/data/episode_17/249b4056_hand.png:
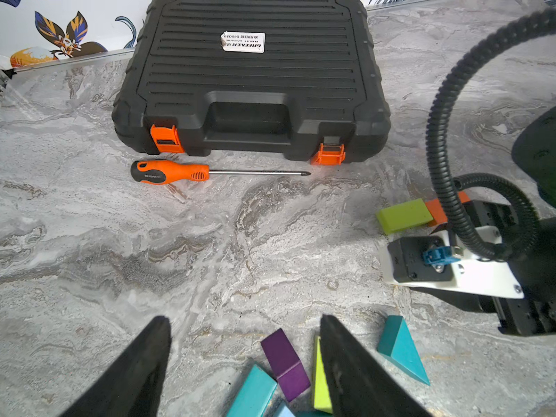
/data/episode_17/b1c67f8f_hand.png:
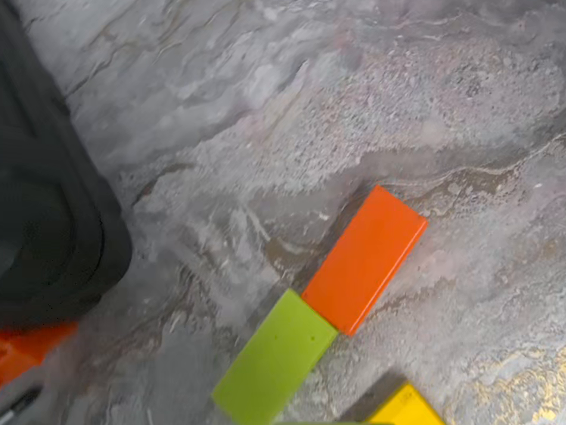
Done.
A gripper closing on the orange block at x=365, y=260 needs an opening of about 1.2 inches.
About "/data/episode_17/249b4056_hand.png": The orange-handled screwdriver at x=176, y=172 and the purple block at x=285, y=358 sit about 9.9 inches from each other.
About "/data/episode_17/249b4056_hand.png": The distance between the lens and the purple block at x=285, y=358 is 9.6 inches.
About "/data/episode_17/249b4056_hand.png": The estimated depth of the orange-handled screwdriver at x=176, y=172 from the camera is 13.0 inches.
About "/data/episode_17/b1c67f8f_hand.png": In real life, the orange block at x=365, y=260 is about 2.4 inches long.
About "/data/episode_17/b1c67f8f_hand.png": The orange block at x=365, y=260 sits 7.1 inches from the camera.
